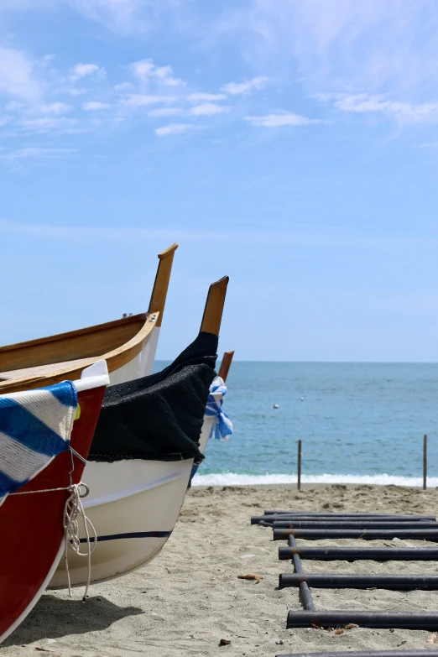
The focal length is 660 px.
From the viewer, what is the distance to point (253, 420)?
46406 millimetres

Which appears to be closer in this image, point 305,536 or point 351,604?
point 351,604

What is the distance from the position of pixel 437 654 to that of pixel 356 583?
72.7 inches

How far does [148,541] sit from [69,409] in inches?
88.3

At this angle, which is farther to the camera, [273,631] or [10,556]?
[273,631]

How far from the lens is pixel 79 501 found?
3691mm

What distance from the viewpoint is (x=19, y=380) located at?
4.41 metres

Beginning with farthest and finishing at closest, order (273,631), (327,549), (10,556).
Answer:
(327,549)
(273,631)
(10,556)

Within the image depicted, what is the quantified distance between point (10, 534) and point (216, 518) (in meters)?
6.82

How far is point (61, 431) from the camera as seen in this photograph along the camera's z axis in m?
3.40

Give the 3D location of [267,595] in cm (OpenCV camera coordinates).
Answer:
(41, 229, 570)

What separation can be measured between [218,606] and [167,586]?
871 mm

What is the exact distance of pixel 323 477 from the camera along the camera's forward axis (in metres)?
20.4

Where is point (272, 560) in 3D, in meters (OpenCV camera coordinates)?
(0.56, 2.45, 7.02)

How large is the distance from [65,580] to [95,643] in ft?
2.32

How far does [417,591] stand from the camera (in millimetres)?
5605

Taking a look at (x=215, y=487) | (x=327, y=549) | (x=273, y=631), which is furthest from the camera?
(x=215, y=487)

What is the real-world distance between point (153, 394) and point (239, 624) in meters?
1.83

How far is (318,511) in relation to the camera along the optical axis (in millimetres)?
10609

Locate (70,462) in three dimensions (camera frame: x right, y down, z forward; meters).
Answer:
(-0.81, 0.74, 3.63)

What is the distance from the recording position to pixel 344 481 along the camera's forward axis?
19.8m

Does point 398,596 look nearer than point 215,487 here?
Yes

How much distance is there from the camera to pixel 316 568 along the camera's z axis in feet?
21.3
